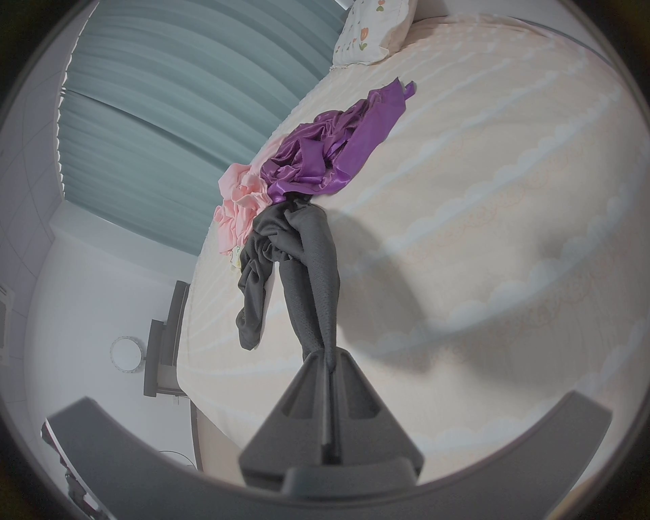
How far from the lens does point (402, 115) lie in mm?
190

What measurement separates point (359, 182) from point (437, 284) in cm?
15.4

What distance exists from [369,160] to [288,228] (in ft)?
0.448

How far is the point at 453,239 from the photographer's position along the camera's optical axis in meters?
0.111

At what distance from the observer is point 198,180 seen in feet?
4.828

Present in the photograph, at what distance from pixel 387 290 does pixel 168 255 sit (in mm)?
3095

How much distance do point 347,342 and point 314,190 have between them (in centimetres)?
19.8

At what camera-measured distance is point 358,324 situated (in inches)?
5.70

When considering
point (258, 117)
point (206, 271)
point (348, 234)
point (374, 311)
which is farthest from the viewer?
point (258, 117)

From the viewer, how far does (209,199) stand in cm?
169.4

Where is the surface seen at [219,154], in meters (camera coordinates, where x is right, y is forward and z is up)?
(-0.945, 1.298, 0.952)

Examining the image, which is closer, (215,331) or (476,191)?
(476,191)

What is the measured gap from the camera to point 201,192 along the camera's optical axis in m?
1.594

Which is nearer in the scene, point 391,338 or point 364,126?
point 391,338

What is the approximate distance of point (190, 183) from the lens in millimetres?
1468

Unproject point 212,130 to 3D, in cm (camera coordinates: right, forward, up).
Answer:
(-92.9, 109.8, 107.9)

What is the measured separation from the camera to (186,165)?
50.76 inches

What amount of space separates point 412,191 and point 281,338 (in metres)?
0.223

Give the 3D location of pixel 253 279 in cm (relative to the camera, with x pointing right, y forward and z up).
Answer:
(-11.6, 27.3, -3.1)

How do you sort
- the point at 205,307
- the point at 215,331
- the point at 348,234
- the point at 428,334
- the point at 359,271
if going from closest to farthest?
the point at 428,334, the point at 359,271, the point at 348,234, the point at 215,331, the point at 205,307

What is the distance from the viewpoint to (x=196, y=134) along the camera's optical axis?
3.542ft

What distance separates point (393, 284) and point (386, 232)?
1.99 inches

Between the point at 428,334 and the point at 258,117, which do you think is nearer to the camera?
the point at 428,334
